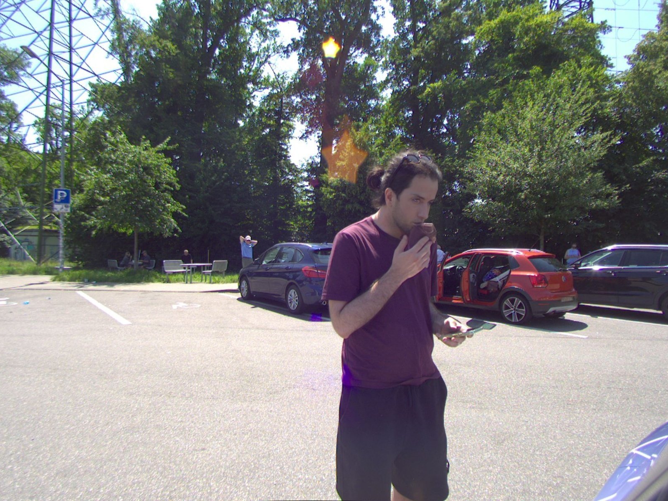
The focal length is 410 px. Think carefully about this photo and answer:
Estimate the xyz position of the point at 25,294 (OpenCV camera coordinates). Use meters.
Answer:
(-9.15, 1.27, 11.83)

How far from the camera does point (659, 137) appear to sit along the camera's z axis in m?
23.0

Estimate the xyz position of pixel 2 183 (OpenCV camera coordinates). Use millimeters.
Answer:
(-44018, -8595, 52617)

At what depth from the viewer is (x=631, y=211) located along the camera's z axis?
20.6m

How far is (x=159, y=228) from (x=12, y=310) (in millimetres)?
9469

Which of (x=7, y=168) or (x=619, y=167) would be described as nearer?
(x=619, y=167)

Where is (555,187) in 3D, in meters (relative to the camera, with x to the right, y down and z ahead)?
(8.59, -2.37, 16.58)

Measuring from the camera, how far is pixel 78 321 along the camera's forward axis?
773cm

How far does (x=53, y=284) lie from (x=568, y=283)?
16292 mm

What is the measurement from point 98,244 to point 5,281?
50.1ft

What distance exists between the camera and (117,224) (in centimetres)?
1747

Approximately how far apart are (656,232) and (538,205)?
22.5ft

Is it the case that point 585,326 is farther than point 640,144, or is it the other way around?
point 640,144

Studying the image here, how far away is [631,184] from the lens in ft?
67.6

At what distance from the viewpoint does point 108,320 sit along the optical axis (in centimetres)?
794

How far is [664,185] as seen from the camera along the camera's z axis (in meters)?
20.1

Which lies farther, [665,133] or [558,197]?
[665,133]

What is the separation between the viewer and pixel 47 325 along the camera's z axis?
24.2ft

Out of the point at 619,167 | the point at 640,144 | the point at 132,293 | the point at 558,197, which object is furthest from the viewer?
the point at 640,144

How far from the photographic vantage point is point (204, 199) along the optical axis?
25643mm

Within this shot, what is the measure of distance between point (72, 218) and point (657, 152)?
36154 millimetres

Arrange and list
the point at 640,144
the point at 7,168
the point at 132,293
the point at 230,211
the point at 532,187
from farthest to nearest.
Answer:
the point at 7,168 → the point at 230,211 → the point at 640,144 → the point at 532,187 → the point at 132,293

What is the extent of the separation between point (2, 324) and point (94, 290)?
6166 mm
